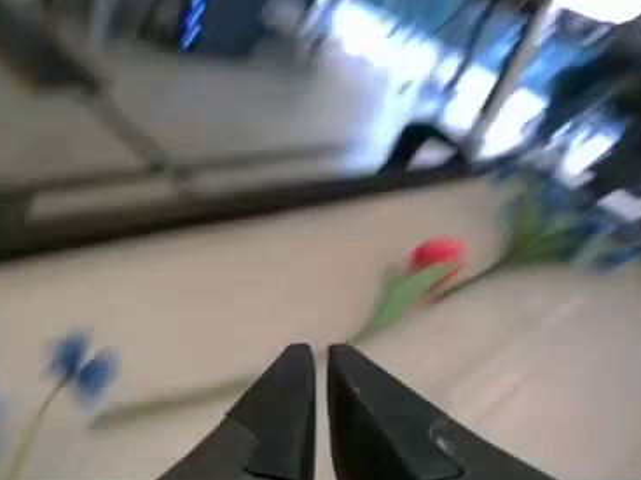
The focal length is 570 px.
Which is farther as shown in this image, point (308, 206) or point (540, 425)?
point (308, 206)

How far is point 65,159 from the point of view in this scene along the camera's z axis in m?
1.87

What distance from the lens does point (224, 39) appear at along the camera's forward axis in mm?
3213

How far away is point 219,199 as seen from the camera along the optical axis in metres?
0.44

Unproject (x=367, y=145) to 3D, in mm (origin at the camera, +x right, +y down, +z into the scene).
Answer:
(230, -473, 2929)

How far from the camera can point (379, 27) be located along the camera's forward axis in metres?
4.31

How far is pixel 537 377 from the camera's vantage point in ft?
1.35

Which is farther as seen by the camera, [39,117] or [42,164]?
[39,117]

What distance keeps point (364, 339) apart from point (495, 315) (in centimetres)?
13.8

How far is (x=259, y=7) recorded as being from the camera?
10.792ft

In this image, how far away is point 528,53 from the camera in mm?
3528

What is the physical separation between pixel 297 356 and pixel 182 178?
2.00 metres

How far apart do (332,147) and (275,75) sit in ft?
2.89

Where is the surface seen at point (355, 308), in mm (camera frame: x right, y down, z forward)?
(24, 49, 408)

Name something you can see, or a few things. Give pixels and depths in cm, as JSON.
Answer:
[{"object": "red tulip", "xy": [437, 257], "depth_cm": 44.7}]

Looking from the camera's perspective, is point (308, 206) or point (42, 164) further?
point (42, 164)

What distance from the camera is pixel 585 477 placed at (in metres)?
0.34

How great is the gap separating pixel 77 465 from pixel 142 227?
0.19 meters
